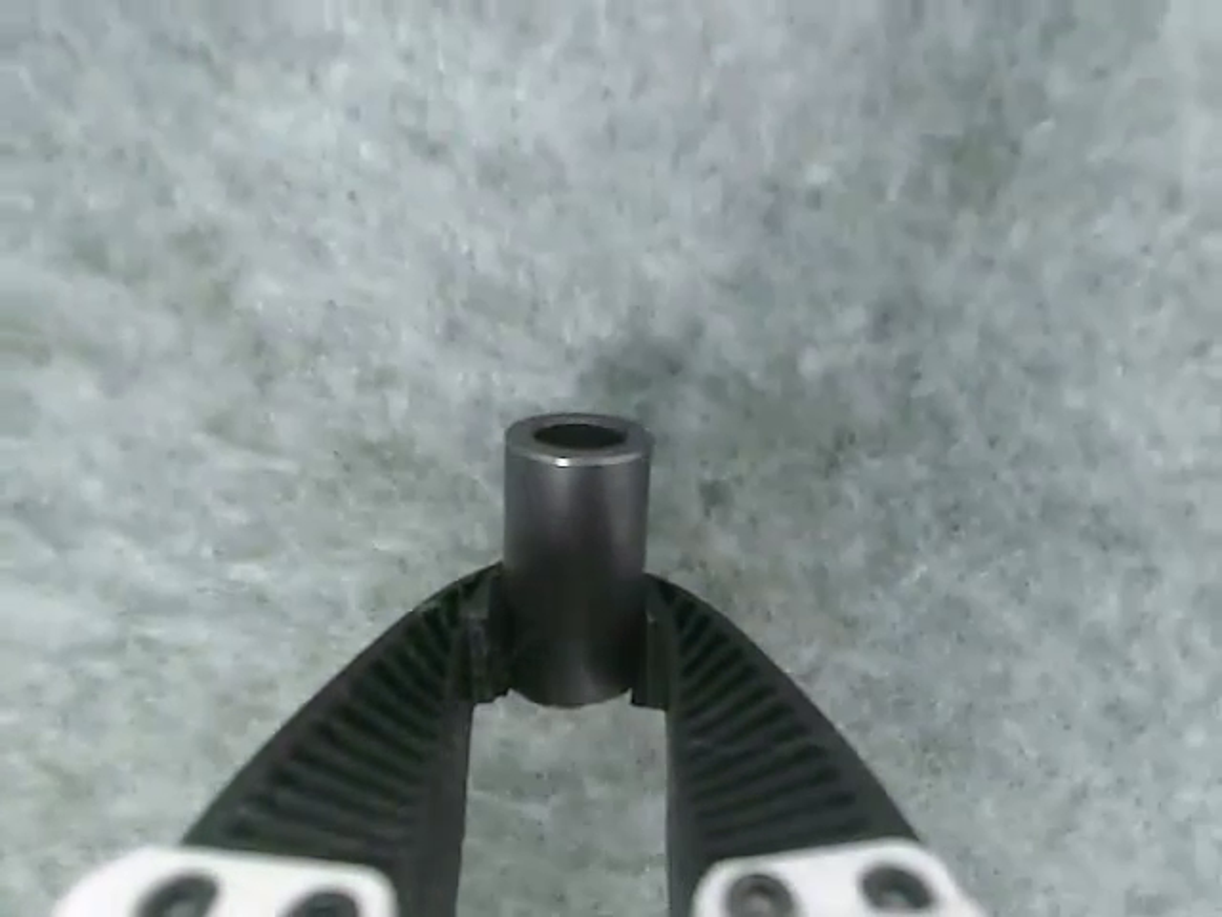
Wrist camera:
What's the biggest dimension of the short black metal sleeve? -> 4.0 centimeters.
gripper aperture needed for the short black metal sleeve? -> 1.9 centimeters.
Next: the grey felt-like table covering or the short black metal sleeve, which is closer to the camera? -> The short black metal sleeve.
